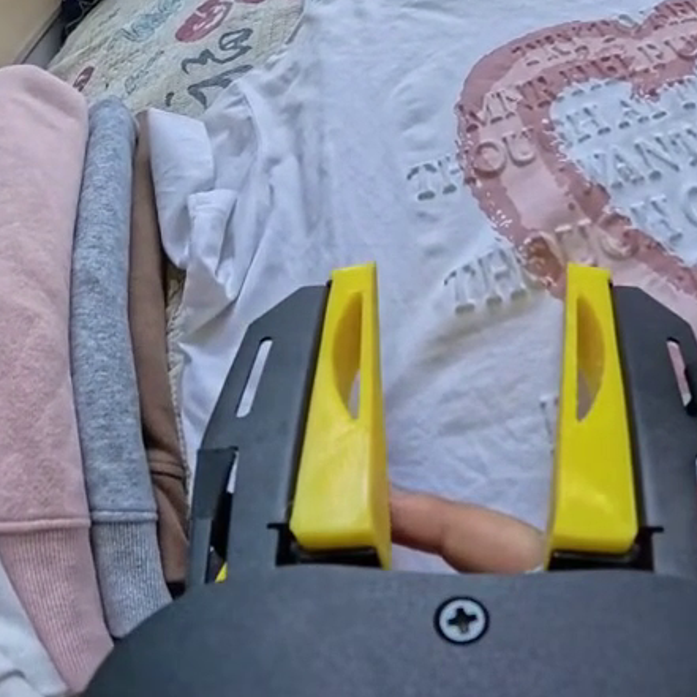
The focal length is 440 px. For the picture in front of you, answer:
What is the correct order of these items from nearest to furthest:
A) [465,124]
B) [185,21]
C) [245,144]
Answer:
[465,124] → [245,144] → [185,21]

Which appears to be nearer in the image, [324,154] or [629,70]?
[629,70]

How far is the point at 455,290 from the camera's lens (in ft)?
1.299

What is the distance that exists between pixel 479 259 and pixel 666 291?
0.174 meters

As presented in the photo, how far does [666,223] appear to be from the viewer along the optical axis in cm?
31.6

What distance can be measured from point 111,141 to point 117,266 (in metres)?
0.220

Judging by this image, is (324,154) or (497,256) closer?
(497,256)

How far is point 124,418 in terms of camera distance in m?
0.483

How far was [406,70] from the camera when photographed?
0.515 m

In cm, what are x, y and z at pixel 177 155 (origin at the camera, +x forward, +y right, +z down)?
(65.6, -28.7, -29.3)

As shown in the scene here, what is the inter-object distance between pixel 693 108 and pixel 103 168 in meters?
0.763

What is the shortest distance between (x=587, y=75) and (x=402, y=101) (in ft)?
0.768

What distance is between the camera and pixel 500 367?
36.0cm

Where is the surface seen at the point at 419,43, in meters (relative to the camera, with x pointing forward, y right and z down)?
(0.522, 0.079, -0.426)

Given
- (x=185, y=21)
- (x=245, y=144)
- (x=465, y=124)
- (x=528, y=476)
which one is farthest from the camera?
(x=185, y=21)

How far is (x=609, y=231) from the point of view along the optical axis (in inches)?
13.40

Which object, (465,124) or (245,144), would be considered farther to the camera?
(245,144)

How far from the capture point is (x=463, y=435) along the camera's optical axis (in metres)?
0.363

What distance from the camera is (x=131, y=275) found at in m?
0.591

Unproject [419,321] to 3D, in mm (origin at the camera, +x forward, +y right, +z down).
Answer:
(407, 65, -25)

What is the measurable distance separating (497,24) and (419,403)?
1.684ft

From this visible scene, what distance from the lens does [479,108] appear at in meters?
0.445

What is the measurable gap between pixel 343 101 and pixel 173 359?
16.20 inches
